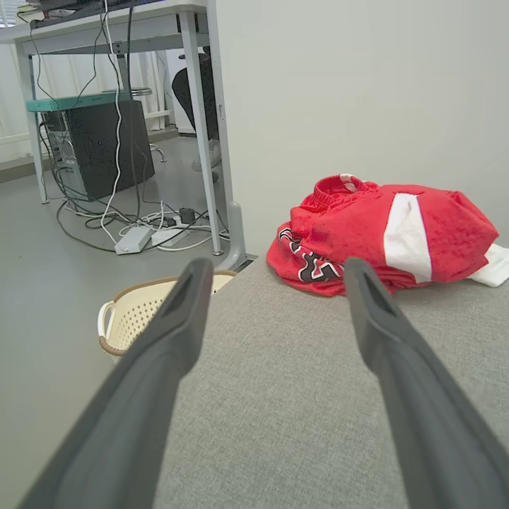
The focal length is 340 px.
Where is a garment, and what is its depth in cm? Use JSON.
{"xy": [413, 228], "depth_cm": 30.9}
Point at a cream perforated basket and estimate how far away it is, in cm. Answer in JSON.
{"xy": [124, 313], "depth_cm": 78.2}
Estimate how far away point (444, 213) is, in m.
0.303
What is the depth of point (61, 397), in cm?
71.6
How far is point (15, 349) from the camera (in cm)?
85.7
